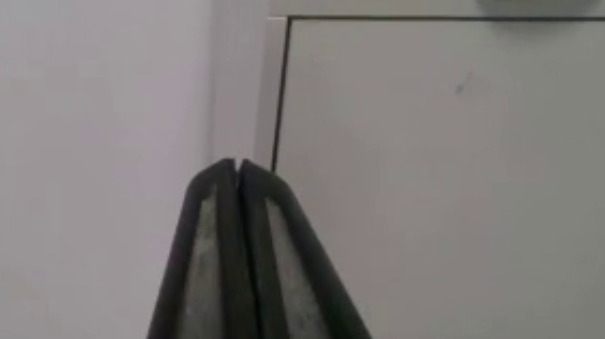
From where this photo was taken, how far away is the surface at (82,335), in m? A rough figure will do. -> 0.63 meters.
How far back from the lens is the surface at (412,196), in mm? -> 305 millimeters.
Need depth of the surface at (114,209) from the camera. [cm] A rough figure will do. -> 56 centimeters.
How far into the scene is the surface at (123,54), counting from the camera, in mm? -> 484 millimeters.
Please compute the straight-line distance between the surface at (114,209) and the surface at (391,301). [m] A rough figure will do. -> 0.29 meters.
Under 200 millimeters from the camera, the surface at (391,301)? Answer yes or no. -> No.
